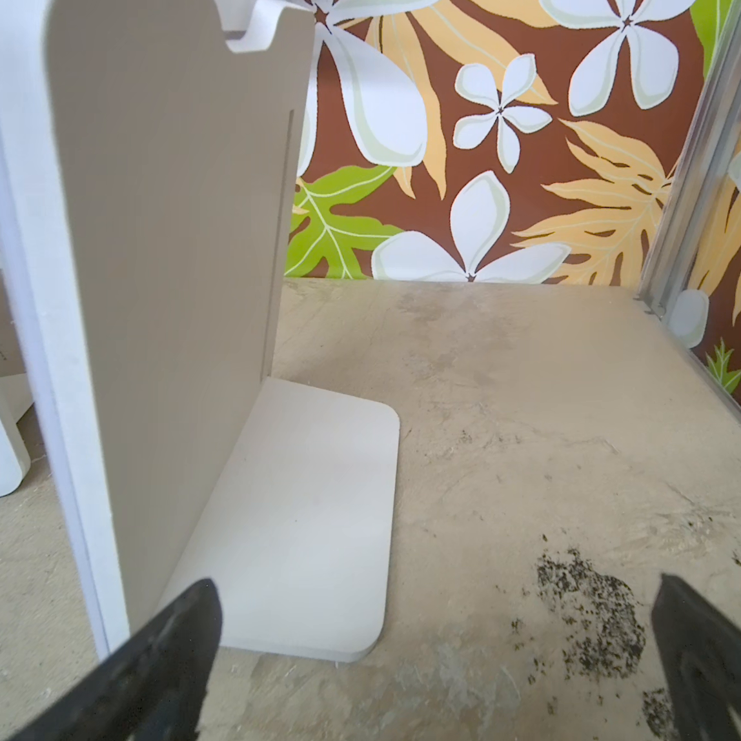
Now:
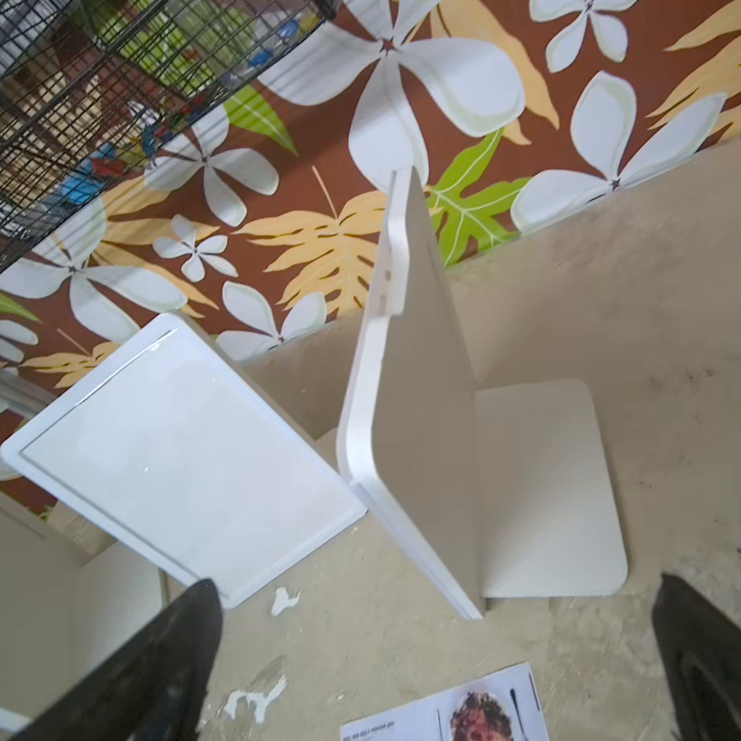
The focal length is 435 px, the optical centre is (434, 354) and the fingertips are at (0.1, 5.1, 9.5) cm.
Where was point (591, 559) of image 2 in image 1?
[339, 604]
